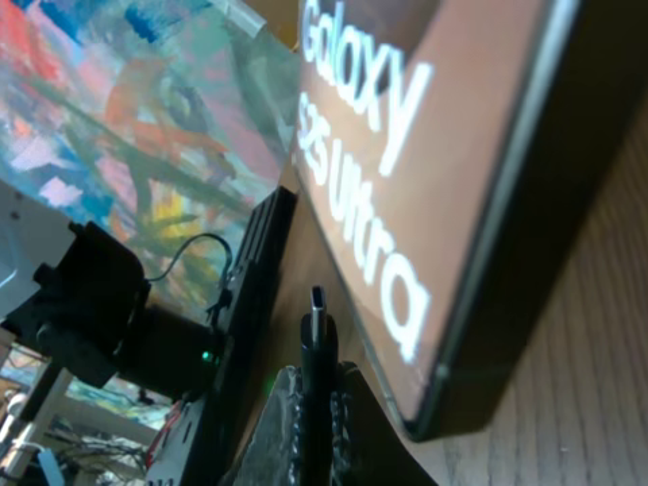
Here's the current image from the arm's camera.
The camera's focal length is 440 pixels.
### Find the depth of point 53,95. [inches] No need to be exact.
36 inches

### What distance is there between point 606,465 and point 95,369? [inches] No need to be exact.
12 inches

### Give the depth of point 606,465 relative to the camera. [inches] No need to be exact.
5 inches

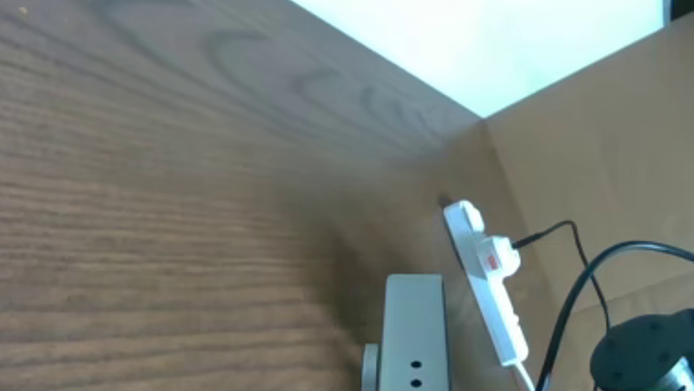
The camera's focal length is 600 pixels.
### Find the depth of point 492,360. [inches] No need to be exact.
26 inches

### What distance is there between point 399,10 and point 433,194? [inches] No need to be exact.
9 inches

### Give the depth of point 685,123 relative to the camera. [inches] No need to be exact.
38 inches

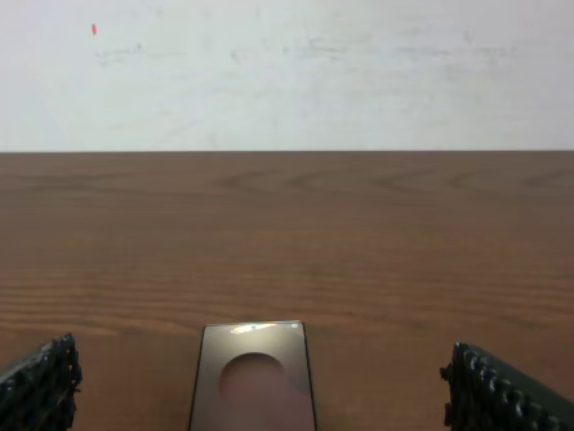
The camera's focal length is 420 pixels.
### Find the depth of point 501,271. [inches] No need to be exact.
15 inches

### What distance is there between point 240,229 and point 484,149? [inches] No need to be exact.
17 inches

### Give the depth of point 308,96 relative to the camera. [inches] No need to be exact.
23 inches

